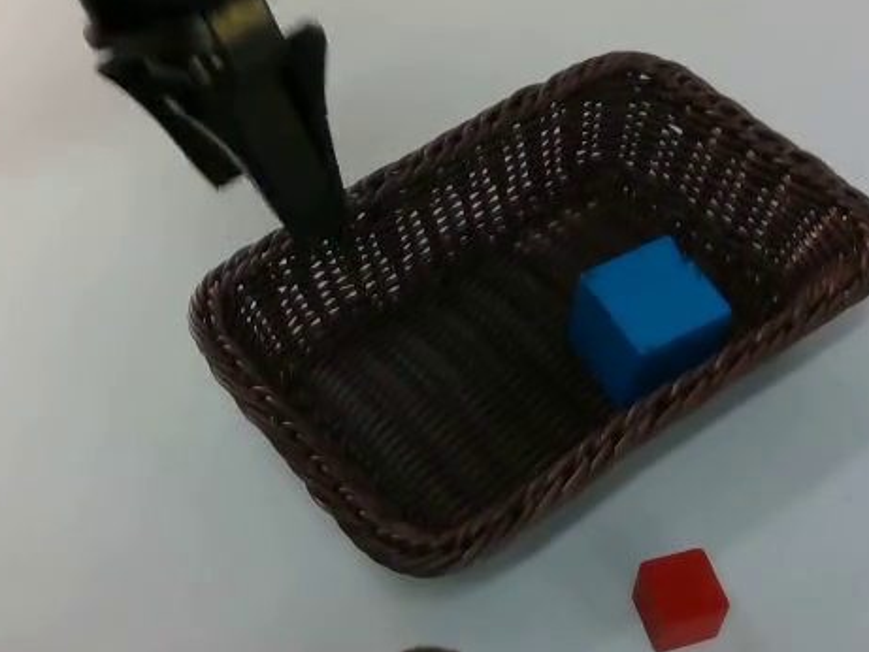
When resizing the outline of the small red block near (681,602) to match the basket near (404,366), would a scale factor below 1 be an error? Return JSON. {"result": "yes"}
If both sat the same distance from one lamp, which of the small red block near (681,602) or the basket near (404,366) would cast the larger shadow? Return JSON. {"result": "the basket"}
